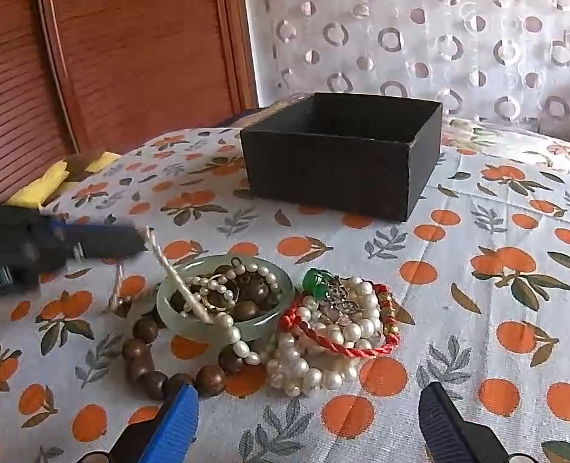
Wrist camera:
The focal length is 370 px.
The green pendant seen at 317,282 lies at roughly 18 centimetres from the camera.
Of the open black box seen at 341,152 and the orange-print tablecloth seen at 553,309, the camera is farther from the open black box.
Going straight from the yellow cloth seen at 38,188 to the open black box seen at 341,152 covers 55 centimetres.
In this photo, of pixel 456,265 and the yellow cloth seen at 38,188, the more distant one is the yellow cloth seen at 38,188.
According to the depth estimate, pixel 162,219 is 29 centimetres from the camera.
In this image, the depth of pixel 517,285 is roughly 18 centimetres.
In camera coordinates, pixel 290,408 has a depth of 14 centimetres.
